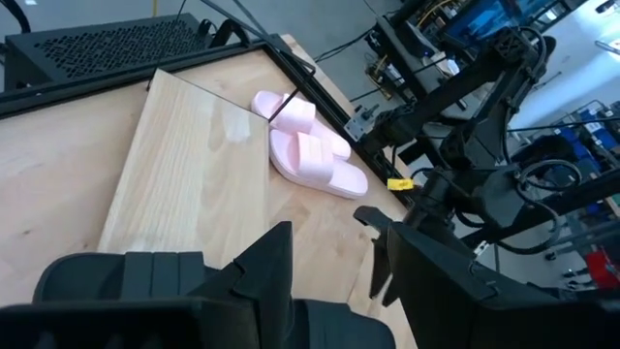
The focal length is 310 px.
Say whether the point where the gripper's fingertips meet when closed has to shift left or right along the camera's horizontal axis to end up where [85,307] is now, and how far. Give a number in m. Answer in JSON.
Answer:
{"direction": "left", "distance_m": 0.036}

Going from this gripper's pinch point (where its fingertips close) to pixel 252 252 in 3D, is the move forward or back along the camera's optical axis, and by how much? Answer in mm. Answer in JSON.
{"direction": "back", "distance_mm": 30}

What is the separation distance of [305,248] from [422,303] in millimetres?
456

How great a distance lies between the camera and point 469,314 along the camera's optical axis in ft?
0.203

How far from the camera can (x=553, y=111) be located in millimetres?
4816

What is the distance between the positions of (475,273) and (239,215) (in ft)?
1.260

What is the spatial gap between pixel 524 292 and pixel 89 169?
17.24 inches

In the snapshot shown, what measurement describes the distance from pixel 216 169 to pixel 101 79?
0.651ft

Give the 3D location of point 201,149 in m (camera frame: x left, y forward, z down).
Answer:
(0.161, 0.456, -0.040)

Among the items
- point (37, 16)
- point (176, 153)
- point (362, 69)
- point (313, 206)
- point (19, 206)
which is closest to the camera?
point (19, 206)

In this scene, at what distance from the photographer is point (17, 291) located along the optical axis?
280mm

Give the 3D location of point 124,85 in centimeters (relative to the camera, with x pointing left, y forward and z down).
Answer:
(27.9, 46.1, -13.6)

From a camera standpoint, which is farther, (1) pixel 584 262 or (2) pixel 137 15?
(1) pixel 584 262

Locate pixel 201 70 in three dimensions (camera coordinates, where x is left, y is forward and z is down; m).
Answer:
(0.209, 0.584, -0.201)

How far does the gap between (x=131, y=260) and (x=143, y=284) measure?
0.026 meters

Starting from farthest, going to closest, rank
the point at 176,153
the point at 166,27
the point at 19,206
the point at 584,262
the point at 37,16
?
the point at 584,262
the point at 37,16
the point at 166,27
the point at 176,153
the point at 19,206

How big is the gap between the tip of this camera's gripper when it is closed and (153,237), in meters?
0.291

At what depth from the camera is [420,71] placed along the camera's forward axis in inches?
42.95

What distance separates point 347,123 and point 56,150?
1.977 ft

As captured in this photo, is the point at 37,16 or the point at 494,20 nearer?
the point at 494,20

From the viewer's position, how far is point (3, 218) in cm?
29.9

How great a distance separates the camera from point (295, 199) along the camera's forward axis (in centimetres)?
57.3

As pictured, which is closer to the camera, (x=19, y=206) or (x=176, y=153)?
(x=19, y=206)

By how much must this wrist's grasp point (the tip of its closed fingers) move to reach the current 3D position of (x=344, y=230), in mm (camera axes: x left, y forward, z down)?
(-52, 506, 84)

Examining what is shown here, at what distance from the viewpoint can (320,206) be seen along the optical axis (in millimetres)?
603

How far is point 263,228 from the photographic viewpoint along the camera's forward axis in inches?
17.19

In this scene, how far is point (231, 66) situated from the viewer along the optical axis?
25.61 inches
